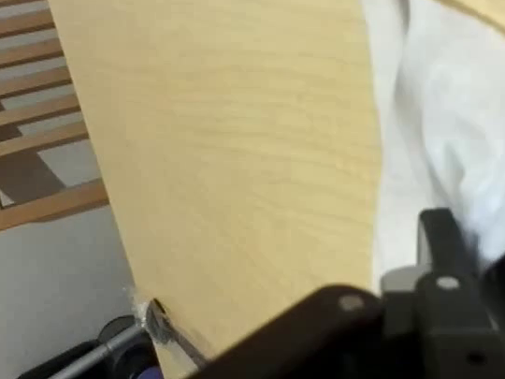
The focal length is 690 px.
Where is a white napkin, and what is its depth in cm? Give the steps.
Location: (468, 153)
Edge pixels: (476, 19), (488, 264)
Size in pixels = sqrt((488 - 476)^2 + (264 - 19)^2) = 245 px
Real size ≈ 5.7 cm
Depth = focal length * real size / size in pixels = 690 * 5.7 / 245 = 16.1 cm
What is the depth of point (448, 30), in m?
0.17
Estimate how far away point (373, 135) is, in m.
0.22
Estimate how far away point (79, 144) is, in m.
1.18
